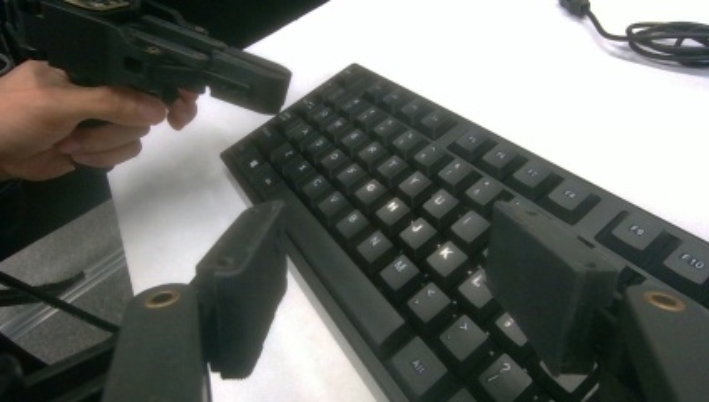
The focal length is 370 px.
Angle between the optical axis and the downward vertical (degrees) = 42 deg
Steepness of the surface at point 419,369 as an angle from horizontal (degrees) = 3 deg
